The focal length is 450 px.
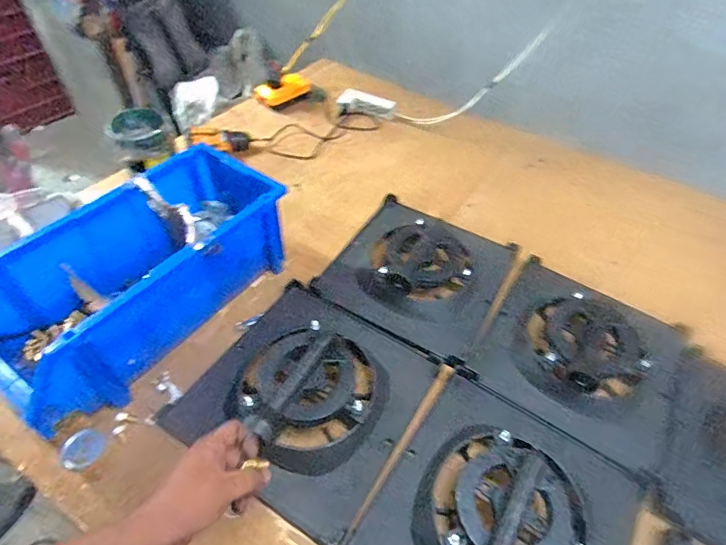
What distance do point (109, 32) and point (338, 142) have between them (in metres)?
0.93

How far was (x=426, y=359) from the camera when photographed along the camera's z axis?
2.378 feet

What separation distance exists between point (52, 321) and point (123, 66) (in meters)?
1.26

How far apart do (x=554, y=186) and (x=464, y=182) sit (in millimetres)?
208

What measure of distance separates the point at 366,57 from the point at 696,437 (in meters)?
1.20

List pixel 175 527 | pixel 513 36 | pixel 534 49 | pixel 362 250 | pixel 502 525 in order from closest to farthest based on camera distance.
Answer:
pixel 175 527 → pixel 502 525 → pixel 362 250 → pixel 534 49 → pixel 513 36

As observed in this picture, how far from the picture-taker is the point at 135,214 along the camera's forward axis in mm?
728

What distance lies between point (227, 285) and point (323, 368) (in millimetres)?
243

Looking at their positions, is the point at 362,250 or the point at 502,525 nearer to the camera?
the point at 502,525

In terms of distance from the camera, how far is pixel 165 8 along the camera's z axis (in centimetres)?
141.4

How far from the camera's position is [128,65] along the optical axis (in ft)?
5.14

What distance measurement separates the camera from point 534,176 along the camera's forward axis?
1043mm

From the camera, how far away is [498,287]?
82.7 cm

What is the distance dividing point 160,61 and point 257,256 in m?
1.07

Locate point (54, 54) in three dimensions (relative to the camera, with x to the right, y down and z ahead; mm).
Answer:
(-1261, -894, 1899)

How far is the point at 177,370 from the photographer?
71.3cm

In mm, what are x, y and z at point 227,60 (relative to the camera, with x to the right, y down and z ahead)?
(-448, -703, 1506)

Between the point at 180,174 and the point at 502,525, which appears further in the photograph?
the point at 180,174

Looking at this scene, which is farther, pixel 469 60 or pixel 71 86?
pixel 71 86

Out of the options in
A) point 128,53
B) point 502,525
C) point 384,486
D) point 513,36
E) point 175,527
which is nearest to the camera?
point 175,527

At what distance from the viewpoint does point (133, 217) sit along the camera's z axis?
2.389ft

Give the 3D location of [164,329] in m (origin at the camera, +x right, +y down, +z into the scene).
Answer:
(-0.295, 0.085, 0.682)

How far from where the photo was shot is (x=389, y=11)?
4.003 ft
